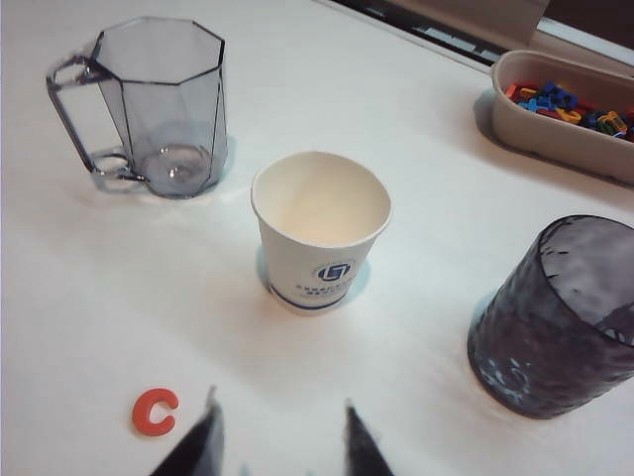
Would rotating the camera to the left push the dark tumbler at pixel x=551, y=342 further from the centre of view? yes
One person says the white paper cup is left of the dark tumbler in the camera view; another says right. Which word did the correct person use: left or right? left
